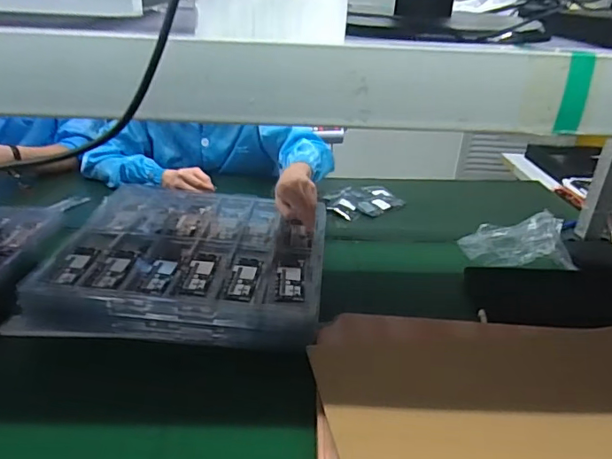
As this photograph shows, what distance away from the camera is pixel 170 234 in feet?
3.008

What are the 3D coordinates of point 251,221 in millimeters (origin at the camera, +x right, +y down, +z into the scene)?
(-109, -15, 997)

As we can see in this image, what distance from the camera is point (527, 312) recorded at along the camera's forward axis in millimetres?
1115

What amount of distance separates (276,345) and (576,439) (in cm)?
37.9

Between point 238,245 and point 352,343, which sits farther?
point 238,245

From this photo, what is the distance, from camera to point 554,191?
1.426 meters

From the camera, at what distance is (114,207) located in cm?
100.1

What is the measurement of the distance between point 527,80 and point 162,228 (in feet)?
2.438

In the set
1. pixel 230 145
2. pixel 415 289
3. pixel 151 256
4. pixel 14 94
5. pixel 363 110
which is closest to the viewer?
pixel 363 110

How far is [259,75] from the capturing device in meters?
0.310

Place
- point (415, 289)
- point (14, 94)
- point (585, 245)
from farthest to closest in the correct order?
1. point (585, 245)
2. point (415, 289)
3. point (14, 94)

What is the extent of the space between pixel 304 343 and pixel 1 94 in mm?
474

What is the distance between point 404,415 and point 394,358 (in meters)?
0.156

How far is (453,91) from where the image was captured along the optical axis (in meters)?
0.325

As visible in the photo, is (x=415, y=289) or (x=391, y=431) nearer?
(x=391, y=431)

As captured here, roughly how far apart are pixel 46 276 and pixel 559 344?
2.489 feet

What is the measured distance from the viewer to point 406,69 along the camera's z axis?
1.038 ft

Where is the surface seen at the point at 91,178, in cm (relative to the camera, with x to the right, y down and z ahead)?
(-55.1, -13.1, 128.7)

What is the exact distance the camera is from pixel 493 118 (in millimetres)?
332

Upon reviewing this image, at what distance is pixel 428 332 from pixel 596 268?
0.485m

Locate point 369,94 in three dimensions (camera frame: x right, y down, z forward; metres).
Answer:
(0.040, -0.084, 0.318)

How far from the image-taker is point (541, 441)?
0.581 meters

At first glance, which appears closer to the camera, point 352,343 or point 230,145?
point 352,343
